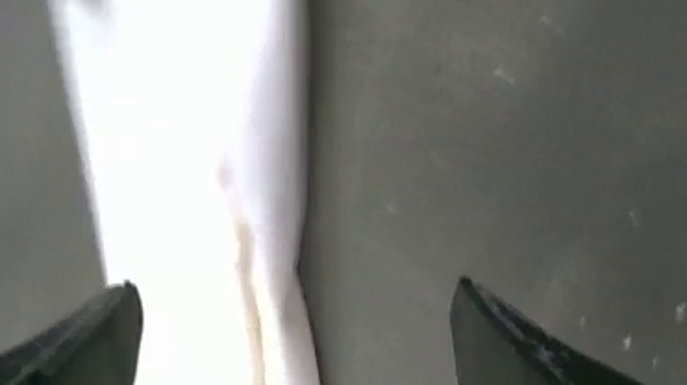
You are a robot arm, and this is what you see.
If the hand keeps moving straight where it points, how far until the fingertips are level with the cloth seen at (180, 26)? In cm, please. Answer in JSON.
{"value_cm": 10.4}
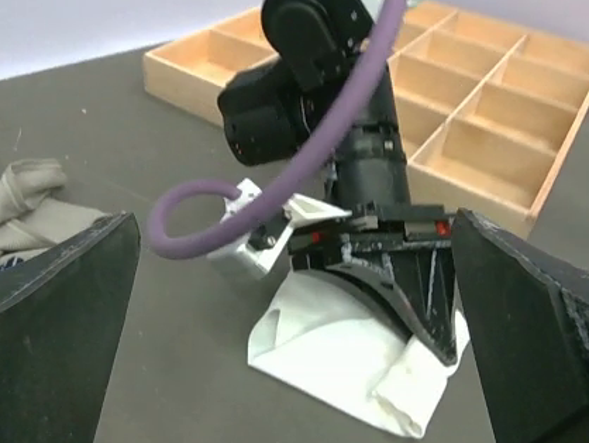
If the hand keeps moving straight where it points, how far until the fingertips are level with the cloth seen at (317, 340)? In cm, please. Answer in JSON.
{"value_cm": 6.8}
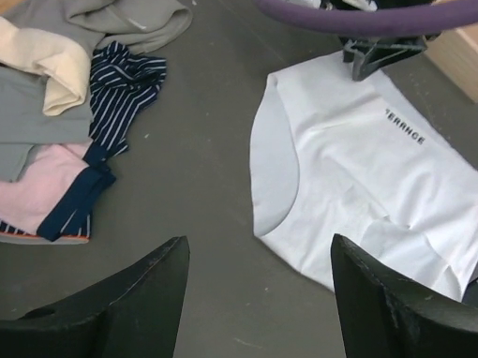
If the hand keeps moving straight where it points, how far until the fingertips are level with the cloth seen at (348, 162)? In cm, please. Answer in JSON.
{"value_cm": 19.2}
